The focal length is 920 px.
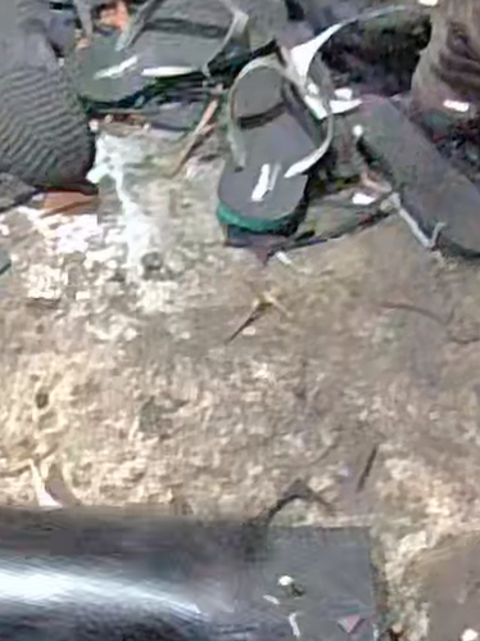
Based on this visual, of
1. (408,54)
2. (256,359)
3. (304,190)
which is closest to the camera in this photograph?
(256,359)

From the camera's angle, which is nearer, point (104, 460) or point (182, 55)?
point (104, 460)

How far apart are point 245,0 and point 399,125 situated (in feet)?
0.77

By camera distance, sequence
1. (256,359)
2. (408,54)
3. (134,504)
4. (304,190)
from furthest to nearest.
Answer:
(408,54)
(304,190)
(256,359)
(134,504)

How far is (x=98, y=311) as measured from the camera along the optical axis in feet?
2.80

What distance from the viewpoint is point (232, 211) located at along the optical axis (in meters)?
0.94

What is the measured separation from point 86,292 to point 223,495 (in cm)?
24.5

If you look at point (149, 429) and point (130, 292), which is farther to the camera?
point (130, 292)

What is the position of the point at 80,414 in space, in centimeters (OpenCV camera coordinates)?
(-13.7, 8.0, 78.2)

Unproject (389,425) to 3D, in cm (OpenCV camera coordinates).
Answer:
(12.7, 9.1, 80.1)

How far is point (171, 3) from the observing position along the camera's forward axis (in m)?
1.10

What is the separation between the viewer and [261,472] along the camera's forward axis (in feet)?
2.50

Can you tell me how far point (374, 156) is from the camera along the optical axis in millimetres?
1006

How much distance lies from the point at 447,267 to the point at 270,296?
188 mm

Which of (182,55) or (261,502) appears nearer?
(261,502)

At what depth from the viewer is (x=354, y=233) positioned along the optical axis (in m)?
0.95

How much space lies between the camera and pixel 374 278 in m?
0.91

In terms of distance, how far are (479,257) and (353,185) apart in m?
0.14

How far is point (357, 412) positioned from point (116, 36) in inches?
21.62

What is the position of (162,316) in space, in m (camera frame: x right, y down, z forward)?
(-0.072, -0.003, 0.853)

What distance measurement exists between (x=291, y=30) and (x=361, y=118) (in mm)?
140

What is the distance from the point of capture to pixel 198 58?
105.4 centimetres

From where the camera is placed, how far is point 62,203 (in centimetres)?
92.5
